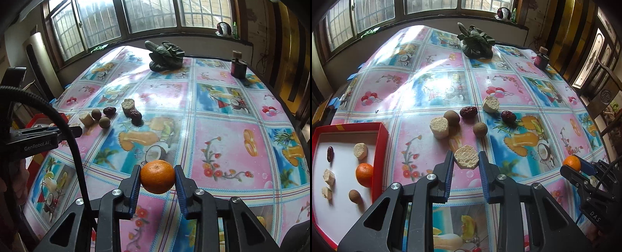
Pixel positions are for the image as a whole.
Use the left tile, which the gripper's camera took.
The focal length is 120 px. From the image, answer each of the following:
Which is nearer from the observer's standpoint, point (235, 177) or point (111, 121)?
point (235, 177)

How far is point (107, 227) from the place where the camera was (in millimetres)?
42

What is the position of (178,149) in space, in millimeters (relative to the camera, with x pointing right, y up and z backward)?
(34, -33, -171)

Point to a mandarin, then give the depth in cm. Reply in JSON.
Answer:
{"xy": [157, 176], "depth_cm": 9.7}

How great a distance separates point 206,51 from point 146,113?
46.38 inches

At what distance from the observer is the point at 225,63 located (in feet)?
1.444

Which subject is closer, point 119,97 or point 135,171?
point 135,171

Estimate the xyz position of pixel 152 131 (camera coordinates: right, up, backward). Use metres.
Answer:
(-0.005, -0.009, -0.205)

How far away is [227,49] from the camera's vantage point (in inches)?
35.59

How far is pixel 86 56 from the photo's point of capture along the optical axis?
1.258 m

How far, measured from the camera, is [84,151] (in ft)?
0.643

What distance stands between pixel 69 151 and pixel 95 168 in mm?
92

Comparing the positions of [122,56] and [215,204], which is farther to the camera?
[122,56]

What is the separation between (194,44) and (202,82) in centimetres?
100.1

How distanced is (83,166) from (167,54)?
422mm

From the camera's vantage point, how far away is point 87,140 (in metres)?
0.217

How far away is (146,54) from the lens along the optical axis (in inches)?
20.38

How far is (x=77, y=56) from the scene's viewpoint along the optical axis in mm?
1387
